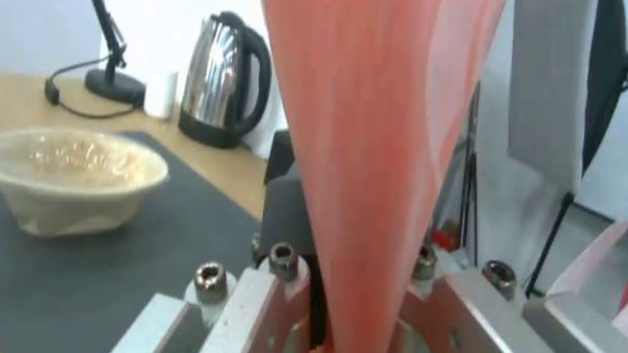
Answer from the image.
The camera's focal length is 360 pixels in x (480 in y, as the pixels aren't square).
Width-wise, the steel kettle comes in at 18.9 cm.
Relative to the camera, the whiteboard near (617, 188) sits at a depth of 207.6 cm.
